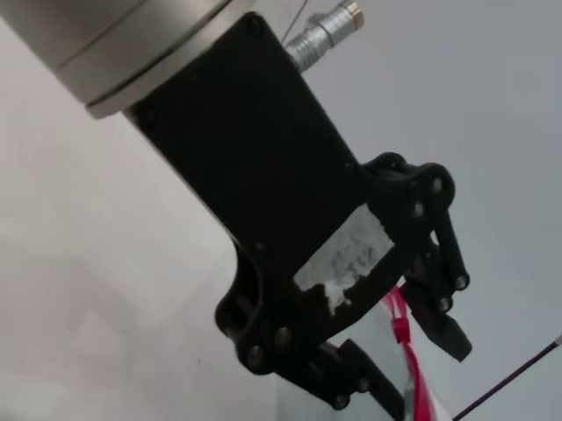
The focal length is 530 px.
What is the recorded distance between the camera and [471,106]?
43.1cm

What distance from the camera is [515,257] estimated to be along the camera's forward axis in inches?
16.47

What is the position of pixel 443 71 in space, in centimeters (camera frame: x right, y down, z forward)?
(13.0, -11.7, 44.5)

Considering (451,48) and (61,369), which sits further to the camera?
(451,48)

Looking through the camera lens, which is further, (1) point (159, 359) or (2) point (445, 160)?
(2) point (445, 160)

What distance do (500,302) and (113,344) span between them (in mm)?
296

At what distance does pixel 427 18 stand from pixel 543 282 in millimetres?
235

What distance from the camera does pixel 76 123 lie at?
44.8 cm

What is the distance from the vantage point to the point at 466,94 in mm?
432

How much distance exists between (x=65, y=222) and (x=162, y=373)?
12.7cm

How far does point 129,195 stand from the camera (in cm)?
42.7

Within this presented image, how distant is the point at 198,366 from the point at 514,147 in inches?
11.16

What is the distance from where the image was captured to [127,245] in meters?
0.39

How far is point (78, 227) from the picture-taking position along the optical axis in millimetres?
375

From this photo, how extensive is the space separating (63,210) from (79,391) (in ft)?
0.45

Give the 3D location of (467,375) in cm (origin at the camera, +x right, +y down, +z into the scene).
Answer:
(15.3, 13.9, 45.3)

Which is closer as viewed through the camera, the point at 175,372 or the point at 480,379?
the point at 175,372

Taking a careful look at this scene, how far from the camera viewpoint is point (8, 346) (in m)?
0.29

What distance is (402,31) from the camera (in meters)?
0.47

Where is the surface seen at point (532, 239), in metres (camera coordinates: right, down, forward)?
(0.187, 0.021, 0.409)

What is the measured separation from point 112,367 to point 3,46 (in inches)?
11.48
